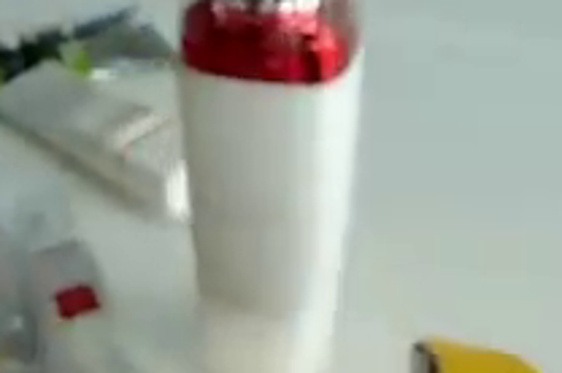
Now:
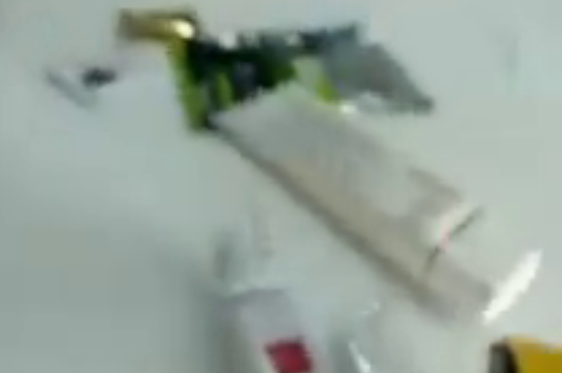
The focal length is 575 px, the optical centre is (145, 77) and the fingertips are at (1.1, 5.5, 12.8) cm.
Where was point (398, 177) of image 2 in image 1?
[103, 108]
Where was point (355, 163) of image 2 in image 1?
[70, 105]
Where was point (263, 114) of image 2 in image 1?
[16, 87]
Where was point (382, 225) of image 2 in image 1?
[83, 146]
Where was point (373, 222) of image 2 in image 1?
[78, 145]
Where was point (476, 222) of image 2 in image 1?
[163, 129]
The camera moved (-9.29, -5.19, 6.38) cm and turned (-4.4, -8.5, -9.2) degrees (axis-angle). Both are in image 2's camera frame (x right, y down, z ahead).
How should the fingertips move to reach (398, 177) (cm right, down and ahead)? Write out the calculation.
In image 1: (103, 108)
Lens distortion: too large to triangulate
Estimated depth ≈ 24.2 cm
Right of the camera ≈ 11.5 cm
Down from the camera ≈ 4.5 cm
Offset = (right, down, depth) - fingertips = (11.5, 4.5, 24.2) - (1.1, 5.5, 12.8) = (10.4, -1.0, 11.4) cm
Between the fingers? no
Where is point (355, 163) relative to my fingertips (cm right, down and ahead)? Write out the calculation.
In image 1: (70, 105)
Lens distortion: large, but it has little effect on this depth
Without the rotation = (70, 105) rotated by (4.4, 8.5, 9.2) degrees = (155, 55)
Shift in x = 155 - 355 = -200 px
Pixels from centre = 155 - 145 = 10 px
Depth = (focal length * move right - pixels from centre * move ahead) / shift = (575 * (-9.29) - 10 * 6.38) / (-200) = (-5341.75 - 63.8) / (-200) = -5405.55 / (-200) = 27.0 cm
Right of the camera ≈ 10.4 cm
Down from the camera ≈ 4.2 cm
Offset = (right, down, depth) - fingertips = (10.4, 4.2, 27.0) - (1.1, 5.5, 12.8) = (9.3, -1.3, 14.2) cm
Between the fingers? no
